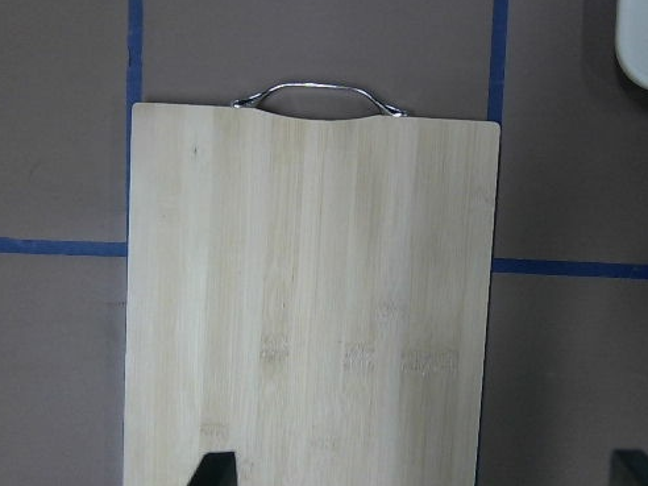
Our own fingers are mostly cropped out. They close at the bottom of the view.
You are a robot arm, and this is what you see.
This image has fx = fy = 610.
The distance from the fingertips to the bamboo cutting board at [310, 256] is 25.9 centimeters.
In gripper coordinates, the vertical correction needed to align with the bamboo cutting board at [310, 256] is 2.4 centimeters up.
